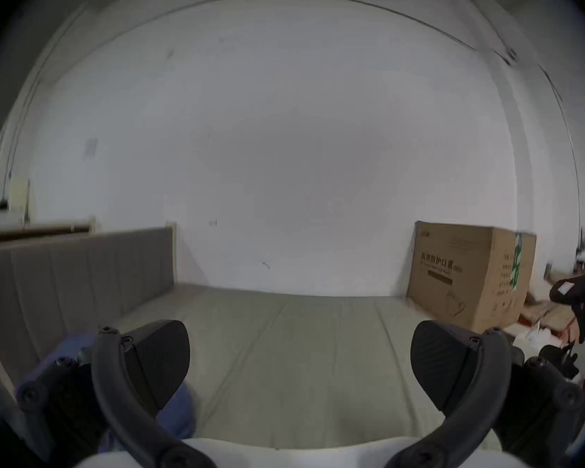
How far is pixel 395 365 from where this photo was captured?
50.0 centimetres

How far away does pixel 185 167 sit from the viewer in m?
1.083

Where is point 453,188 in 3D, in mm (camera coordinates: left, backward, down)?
(-1131, -1085, -319)

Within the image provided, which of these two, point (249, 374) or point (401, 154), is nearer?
point (249, 374)

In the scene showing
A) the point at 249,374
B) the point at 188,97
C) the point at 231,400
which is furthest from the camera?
the point at 188,97

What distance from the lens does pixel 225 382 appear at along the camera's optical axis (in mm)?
399

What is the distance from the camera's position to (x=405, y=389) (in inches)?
15.33

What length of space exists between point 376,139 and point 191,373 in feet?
4.550

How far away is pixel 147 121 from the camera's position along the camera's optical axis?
1.032 meters

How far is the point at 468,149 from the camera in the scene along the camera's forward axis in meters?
1.036

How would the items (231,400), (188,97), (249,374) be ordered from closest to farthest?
1. (231,400)
2. (249,374)
3. (188,97)

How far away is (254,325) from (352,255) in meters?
0.710

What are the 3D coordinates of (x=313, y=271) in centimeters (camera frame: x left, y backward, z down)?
(-12.4, -116.1, 22.4)

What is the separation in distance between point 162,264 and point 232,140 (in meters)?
0.825

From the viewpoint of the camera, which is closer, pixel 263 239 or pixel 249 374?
pixel 249 374

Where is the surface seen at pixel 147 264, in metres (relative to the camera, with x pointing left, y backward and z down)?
(0.728, -0.830, 0.156)

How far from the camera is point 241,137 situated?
106.4 centimetres

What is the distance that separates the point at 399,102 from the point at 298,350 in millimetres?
1501

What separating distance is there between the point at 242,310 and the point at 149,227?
0.901 meters

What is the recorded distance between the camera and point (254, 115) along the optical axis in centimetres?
104.6

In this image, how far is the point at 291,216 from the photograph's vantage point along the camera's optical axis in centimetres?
112.3

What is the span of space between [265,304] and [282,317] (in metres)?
0.132

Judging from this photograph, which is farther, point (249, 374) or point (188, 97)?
point (188, 97)
